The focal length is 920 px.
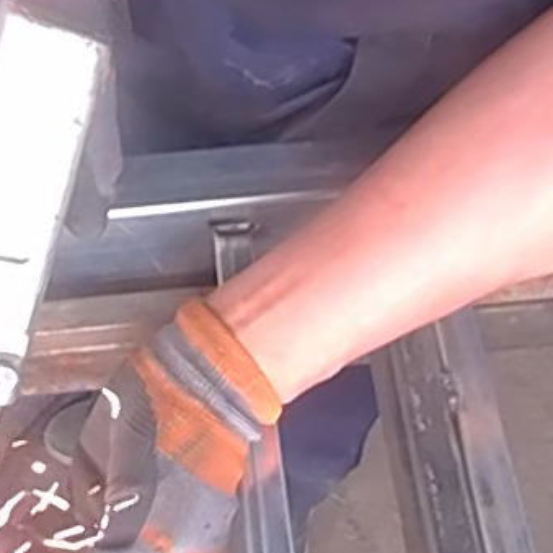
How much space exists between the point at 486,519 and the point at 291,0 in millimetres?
230

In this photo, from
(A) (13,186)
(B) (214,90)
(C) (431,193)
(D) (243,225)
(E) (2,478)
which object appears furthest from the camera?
(B) (214,90)

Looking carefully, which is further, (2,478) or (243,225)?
(243,225)

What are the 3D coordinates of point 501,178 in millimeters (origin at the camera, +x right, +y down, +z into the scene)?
(84, -35, 355)

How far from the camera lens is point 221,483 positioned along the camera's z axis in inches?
14.84

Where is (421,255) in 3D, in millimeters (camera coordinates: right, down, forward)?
(56, -8, 365)

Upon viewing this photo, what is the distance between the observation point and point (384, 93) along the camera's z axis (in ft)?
1.47

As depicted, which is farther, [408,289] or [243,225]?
[243,225]

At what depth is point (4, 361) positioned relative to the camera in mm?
319

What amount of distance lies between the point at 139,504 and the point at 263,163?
0.654 feet

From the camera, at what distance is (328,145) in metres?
0.48

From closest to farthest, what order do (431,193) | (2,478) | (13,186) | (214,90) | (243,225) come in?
1. (13,186)
2. (431,193)
3. (2,478)
4. (243,225)
5. (214,90)

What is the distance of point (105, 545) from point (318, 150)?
233 millimetres

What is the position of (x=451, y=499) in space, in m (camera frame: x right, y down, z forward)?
(0.077, 0.098, 0.398)

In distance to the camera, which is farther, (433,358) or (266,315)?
(433,358)

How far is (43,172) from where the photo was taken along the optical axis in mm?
303

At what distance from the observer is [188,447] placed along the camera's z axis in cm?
36.4

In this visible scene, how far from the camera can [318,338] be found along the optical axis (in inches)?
14.75

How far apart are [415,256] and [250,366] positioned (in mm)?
79

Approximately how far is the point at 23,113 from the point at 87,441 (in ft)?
0.61

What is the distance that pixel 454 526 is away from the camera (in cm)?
39.1

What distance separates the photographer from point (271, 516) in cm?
39.6

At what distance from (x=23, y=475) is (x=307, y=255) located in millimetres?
170
